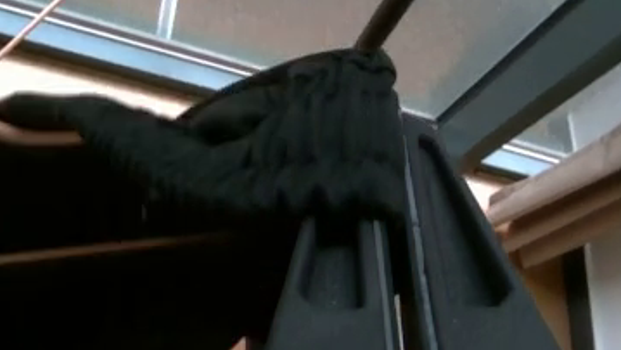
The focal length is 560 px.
Prompt: Please tell me the depth of point <585, 189> as seen from the camera. (in m) No need to be exact. Use a full sentence.
Response: From the viewpoint of this photo, point <585, 189> is 1.4 metres away.

Prompt: What's the depth to point <514, 203>? (in m) No need to be exact. Use a full sentence.
Response: The camera's distance to point <514, 203> comes out to 1.5 metres.

Prompt: depth from camera for point <493, 63>
(in m) No need to be exact. Use a full sentence.
Response: The camera sees point <493, 63> at a depth of 1.5 metres.

Prompt: Distance of point <42, 28> from camera < 3 metres? True or false?
Response: True.

Prompt: In this image, is point <450, 106> over 0.9 metres away from the camera? True or false?
Response: True.

